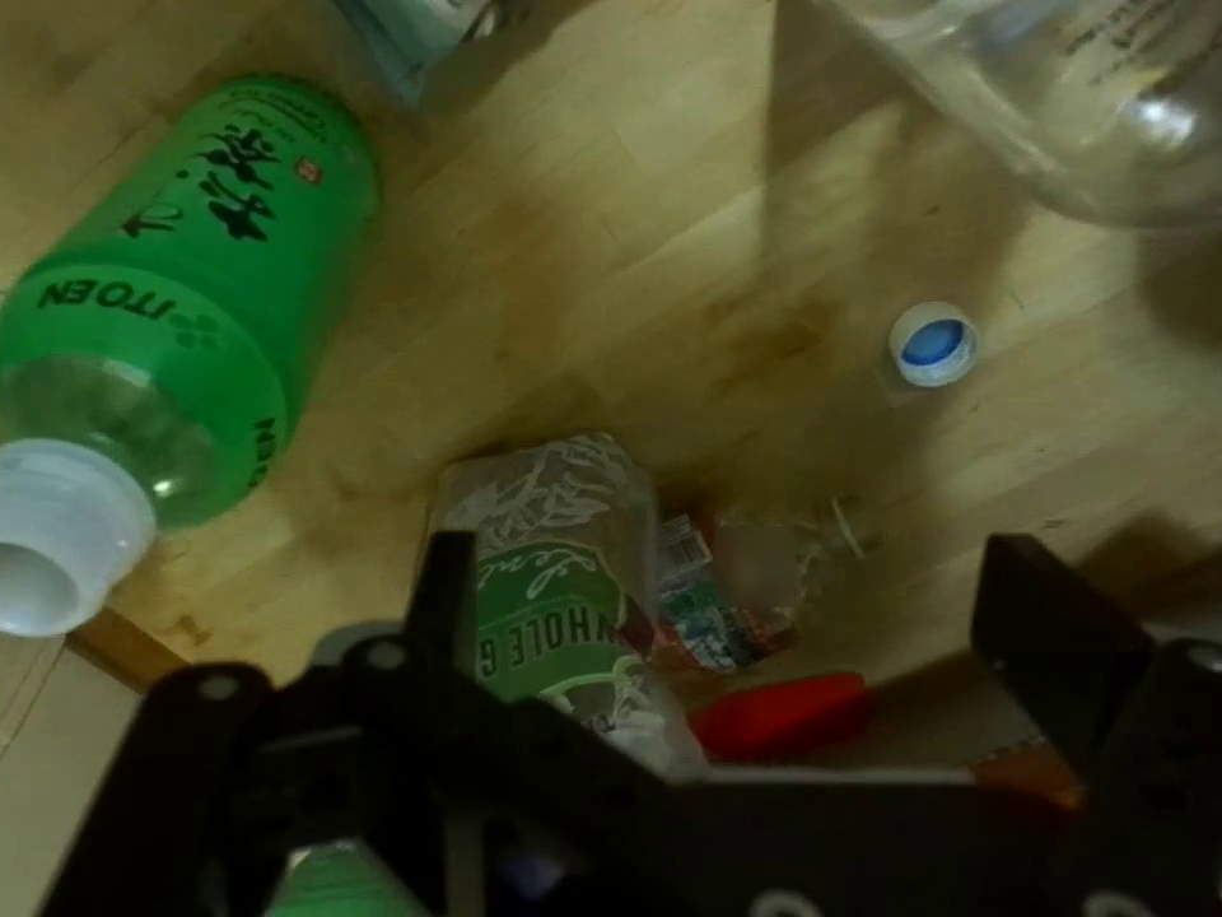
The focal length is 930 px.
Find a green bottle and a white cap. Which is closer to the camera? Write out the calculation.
Green bottle: at (163, 322), depth ≈ 18.2 cm
White cap: at (50, 533), depth ≈ 15.7 cm
Compare the depths: 15.7 < 18.2
Closer: white cap
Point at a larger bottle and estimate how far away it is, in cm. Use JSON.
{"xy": [1165, 106], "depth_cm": 13.2}
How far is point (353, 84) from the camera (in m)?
0.306
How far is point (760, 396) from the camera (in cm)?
38.0
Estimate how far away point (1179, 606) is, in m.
0.451
